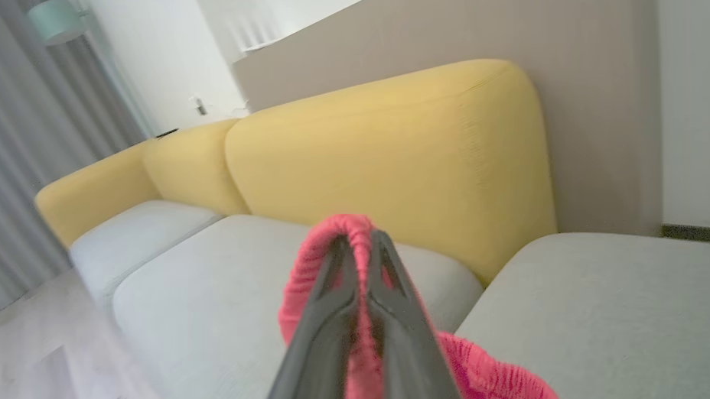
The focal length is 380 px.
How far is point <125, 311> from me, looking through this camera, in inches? ~43.3 inches.
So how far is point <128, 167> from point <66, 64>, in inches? ~49.6 inches.
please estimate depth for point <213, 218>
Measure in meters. ~1.604 meters.
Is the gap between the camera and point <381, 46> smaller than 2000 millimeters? Yes.
